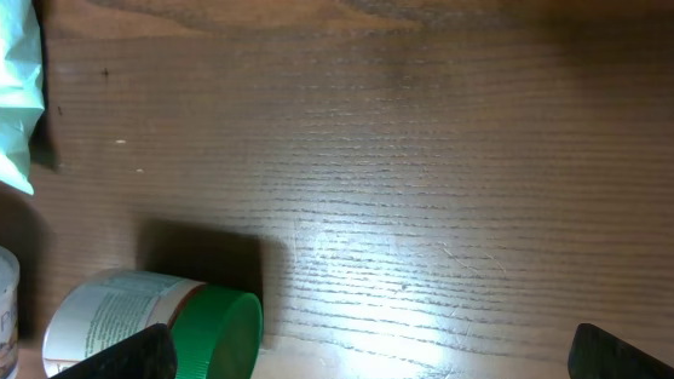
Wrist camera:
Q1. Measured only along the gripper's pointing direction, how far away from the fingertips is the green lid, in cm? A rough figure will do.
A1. 7 cm

